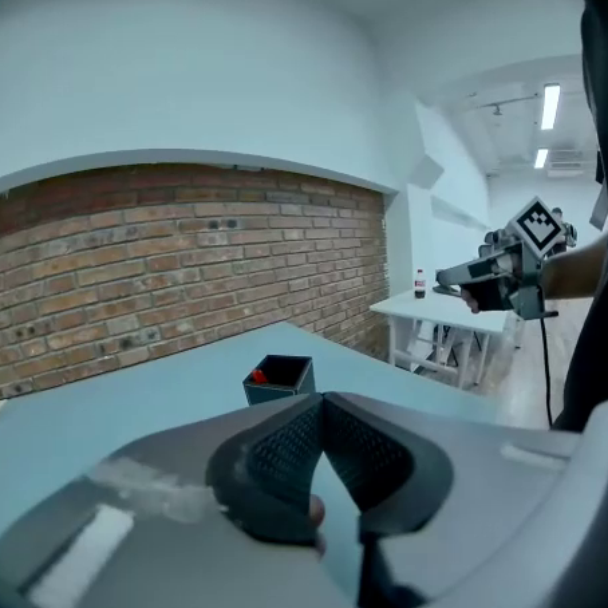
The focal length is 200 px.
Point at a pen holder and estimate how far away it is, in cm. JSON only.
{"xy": [280, 379], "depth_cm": 33.3}
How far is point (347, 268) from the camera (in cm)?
109.4
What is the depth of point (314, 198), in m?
0.921
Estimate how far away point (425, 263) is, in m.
1.266
